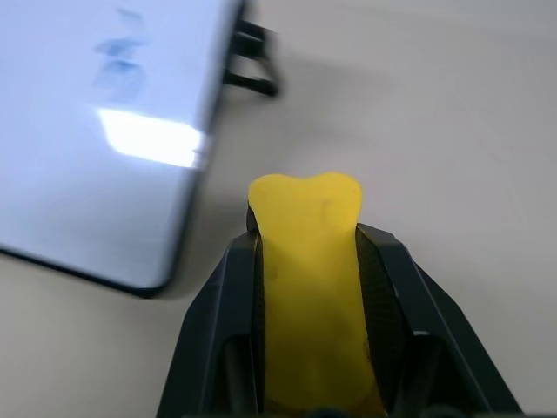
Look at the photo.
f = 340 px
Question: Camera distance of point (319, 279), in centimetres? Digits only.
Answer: 8.9

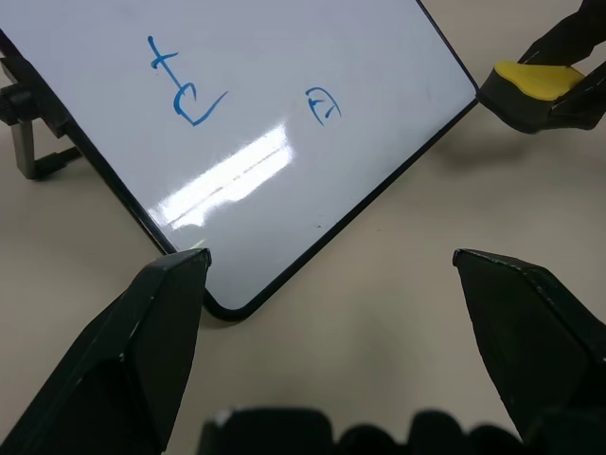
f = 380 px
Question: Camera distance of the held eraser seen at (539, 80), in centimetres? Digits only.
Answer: 18.4

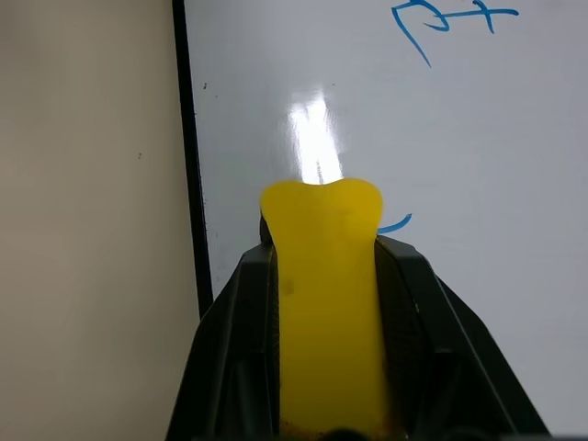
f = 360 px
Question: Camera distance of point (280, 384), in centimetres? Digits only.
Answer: 7.4

